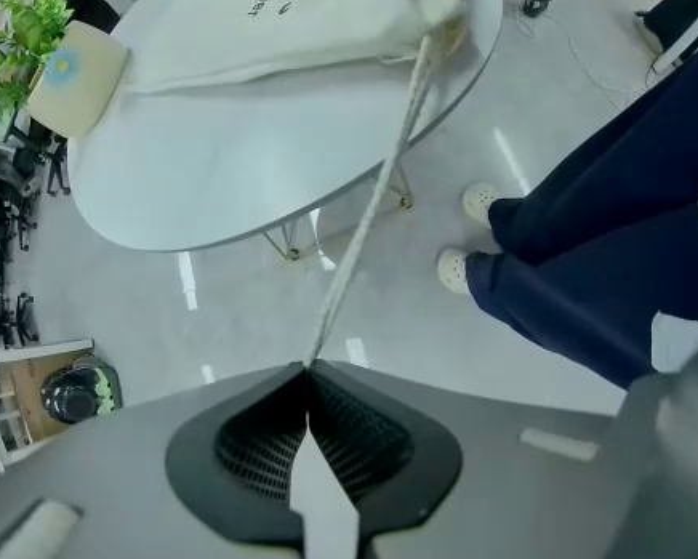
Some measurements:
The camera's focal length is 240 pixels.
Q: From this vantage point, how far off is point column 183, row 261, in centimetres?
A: 89.3 cm
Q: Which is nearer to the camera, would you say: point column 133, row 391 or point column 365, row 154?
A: Point column 365, row 154
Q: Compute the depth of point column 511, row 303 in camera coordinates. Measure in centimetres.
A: 52.3 cm
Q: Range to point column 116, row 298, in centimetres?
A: 96.4 cm
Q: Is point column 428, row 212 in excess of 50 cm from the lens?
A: Yes
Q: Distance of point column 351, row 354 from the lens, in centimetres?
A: 81.0 cm
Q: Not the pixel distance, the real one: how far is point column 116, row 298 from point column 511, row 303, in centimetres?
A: 168.8 cm
